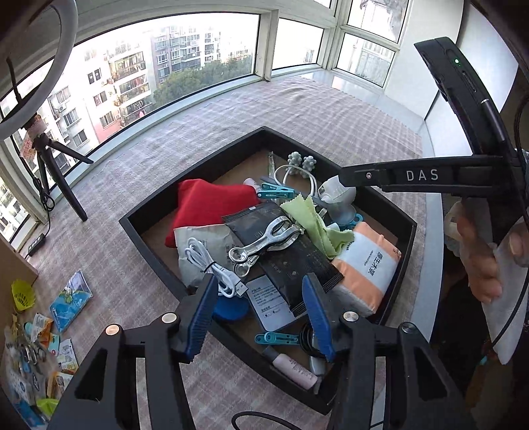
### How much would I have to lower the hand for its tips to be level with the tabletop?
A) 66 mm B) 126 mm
B) 126 mm

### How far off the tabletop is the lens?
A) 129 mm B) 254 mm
B) 254 mm

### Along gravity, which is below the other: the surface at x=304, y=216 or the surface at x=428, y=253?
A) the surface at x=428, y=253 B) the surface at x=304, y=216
A) the surface at x=428, y=253

